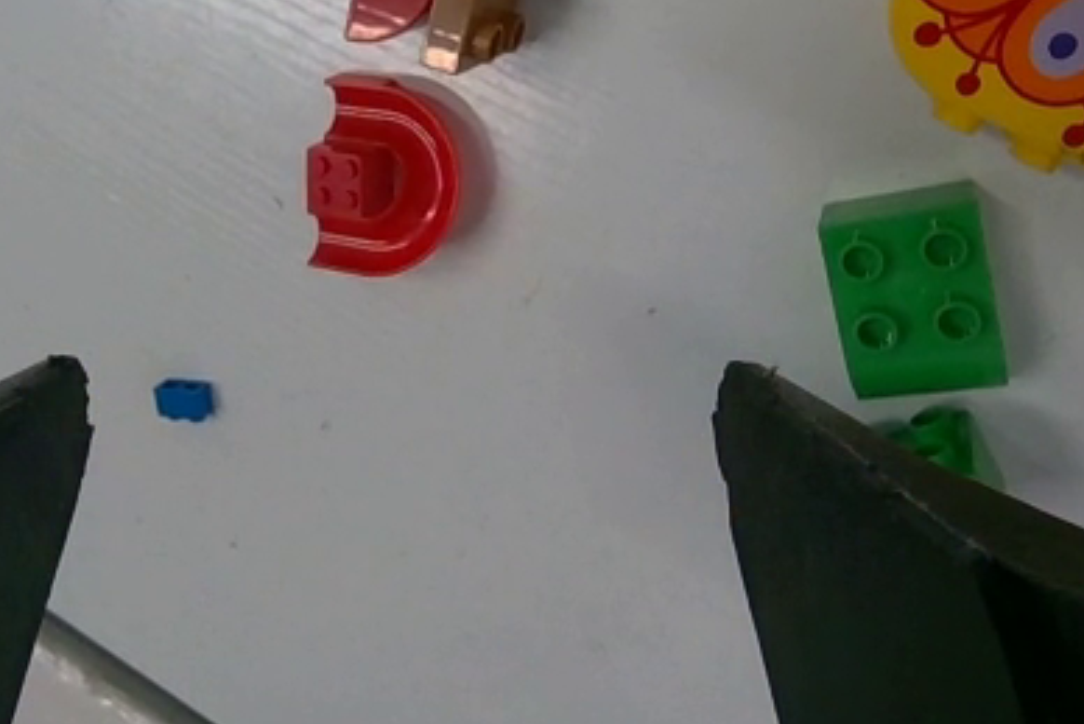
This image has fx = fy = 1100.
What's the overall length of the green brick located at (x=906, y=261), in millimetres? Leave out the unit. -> 44
